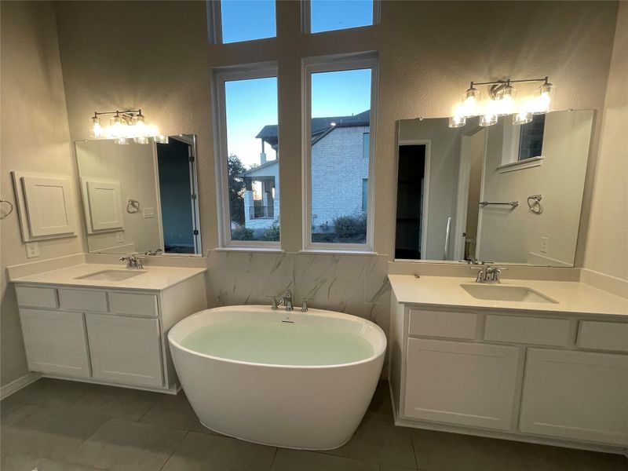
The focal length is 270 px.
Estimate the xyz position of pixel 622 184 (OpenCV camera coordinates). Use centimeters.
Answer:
(178, -29, 153)

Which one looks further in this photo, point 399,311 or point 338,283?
point 338,283

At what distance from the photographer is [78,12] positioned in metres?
2.16

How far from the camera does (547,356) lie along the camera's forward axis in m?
1.40

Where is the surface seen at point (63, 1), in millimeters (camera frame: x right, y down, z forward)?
(-2025, -1886, 2150)

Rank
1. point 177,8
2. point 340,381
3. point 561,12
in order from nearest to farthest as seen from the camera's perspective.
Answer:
point 340,381
point 561,12
point 177,8

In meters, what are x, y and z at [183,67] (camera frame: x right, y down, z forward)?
(-1.03, -1.32, 2.10)

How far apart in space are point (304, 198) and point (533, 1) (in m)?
1.93

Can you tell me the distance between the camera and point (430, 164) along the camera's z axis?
193cm

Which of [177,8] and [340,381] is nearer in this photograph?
[340,381]

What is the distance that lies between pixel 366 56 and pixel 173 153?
67.3 inches

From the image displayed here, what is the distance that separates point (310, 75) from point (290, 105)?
1.00 feet

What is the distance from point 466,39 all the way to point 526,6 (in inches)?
14.8

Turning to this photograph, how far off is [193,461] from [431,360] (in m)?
1.42

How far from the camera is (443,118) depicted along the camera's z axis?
72.6 inches

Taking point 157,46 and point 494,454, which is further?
point 157,46

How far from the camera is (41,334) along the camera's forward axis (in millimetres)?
1979

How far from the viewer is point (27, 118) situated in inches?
79.0

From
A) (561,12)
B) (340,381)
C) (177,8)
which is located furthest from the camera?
(177,8)

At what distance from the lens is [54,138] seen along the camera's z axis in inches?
86.8

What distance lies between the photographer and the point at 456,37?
177 cm

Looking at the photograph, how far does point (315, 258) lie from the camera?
83.0 inches

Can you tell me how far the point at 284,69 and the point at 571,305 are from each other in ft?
7.64
